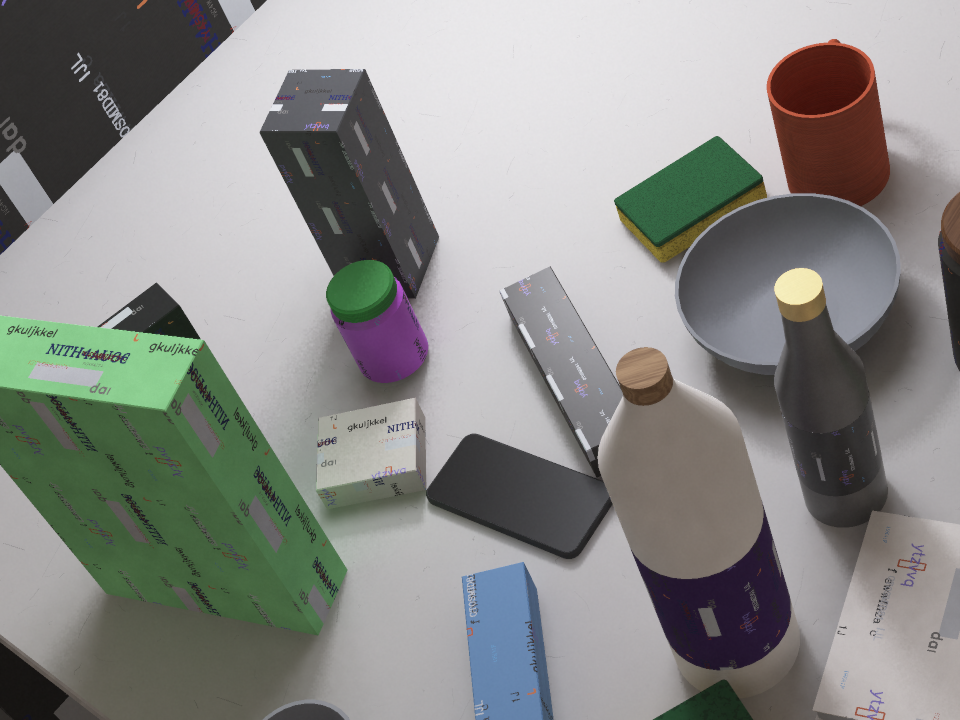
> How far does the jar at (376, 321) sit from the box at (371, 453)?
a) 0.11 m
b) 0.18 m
a
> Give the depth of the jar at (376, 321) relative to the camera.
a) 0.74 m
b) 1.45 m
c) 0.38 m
b
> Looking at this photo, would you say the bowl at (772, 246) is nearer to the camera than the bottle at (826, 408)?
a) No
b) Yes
a
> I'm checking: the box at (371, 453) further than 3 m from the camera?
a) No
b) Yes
a
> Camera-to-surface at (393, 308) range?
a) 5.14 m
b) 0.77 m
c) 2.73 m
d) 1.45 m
d
